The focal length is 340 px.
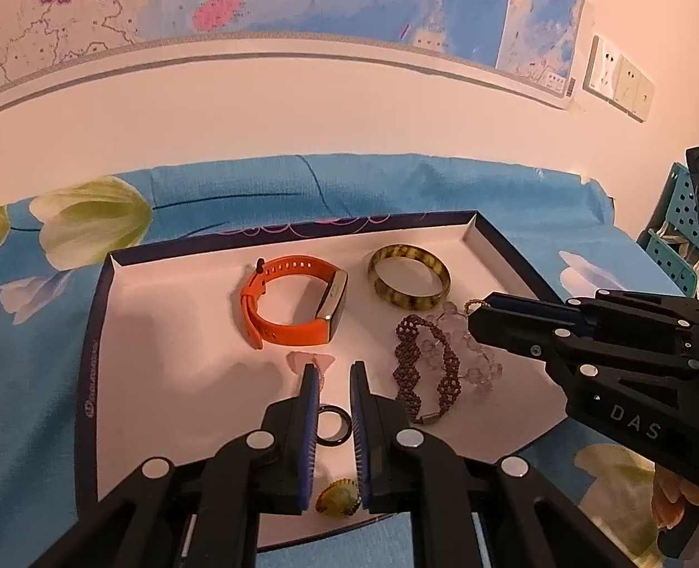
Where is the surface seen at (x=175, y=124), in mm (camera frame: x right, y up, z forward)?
(-143, 134, 235)

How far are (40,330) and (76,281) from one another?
0.165ft

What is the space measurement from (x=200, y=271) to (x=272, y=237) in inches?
2.19

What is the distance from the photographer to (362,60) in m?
0.252

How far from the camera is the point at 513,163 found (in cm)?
38.7

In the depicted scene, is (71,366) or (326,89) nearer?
(71,366)

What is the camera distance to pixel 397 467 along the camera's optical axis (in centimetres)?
7.3

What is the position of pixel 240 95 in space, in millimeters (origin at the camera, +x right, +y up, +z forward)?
(-88, 156, 240)

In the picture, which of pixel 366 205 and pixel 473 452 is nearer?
pixel 473 452

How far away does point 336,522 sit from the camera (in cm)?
12.2

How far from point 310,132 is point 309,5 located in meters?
0.118

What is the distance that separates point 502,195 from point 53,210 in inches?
18.67

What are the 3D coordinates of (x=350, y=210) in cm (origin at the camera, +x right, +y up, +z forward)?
(0.1, 6.8, 31.3)

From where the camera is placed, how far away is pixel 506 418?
17.5 centimetres

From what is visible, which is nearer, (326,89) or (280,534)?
(280,534)

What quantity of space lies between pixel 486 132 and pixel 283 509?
0.398 meters

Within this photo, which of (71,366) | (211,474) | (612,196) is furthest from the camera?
(612,196)

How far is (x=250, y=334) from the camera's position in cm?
18.4

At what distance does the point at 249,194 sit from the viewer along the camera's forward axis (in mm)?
276

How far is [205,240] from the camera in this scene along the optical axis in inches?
8.40

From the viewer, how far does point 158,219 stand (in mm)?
257

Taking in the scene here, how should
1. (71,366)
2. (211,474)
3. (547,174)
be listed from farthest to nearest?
(547,174) > (71,366) > (211,474)

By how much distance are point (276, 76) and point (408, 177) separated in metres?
0.159
